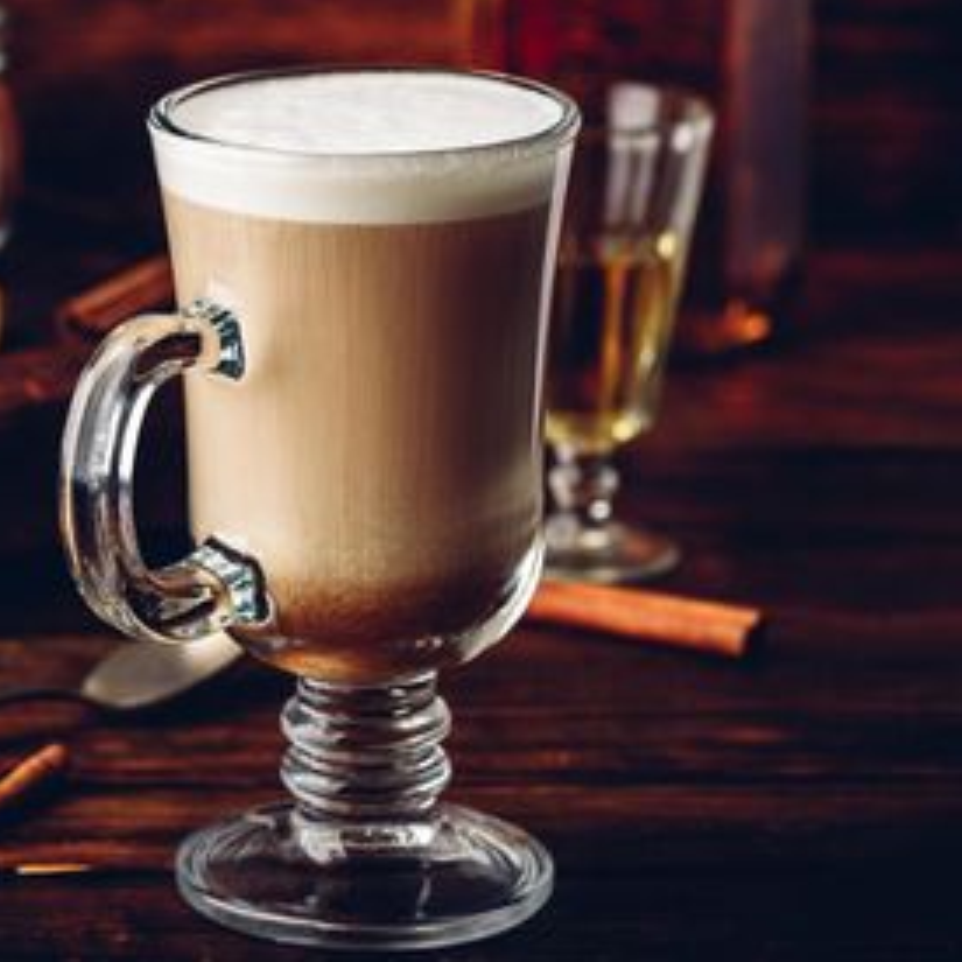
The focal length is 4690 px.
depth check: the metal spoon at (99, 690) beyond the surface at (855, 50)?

Nope

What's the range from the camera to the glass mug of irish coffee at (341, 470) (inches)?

31.5 in

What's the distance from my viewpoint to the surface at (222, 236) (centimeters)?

79.7 cm

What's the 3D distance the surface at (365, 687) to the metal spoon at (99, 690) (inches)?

3.3 in

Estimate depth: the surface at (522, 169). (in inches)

31.3 in

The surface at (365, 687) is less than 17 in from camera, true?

Nope

